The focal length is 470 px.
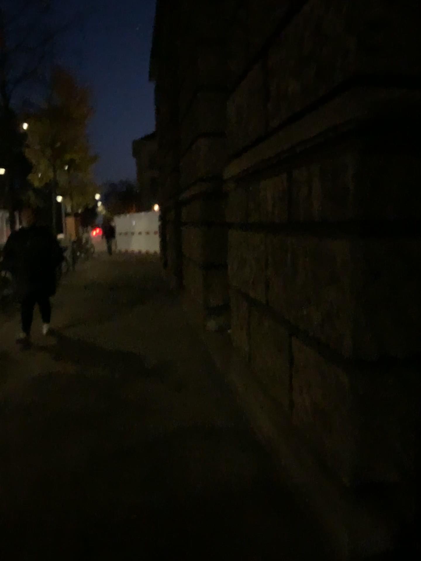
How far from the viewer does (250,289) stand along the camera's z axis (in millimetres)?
3236

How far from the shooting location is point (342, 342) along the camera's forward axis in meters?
1.77

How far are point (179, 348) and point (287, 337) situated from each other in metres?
2.62

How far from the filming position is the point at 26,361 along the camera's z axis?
186 inches

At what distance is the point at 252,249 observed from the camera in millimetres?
3170

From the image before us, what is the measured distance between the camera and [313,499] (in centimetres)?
208

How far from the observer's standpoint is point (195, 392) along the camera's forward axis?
3.70 meters

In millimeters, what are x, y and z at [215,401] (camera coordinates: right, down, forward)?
(39, 947, 3512)

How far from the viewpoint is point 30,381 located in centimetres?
412

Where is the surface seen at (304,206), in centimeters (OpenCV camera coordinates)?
(44, -32, 218)

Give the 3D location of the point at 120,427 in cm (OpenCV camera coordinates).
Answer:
(-59, 101, 312)

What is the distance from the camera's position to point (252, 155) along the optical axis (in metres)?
2.74

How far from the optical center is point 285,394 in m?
2.53

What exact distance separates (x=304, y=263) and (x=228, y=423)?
143 cm

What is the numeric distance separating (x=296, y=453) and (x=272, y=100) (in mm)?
1843
